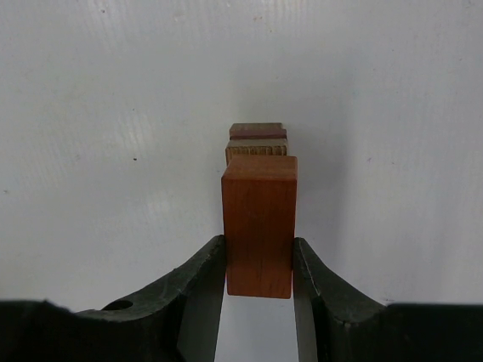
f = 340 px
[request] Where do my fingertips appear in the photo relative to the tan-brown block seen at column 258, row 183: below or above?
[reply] below
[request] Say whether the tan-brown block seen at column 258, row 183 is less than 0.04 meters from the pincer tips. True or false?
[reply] true
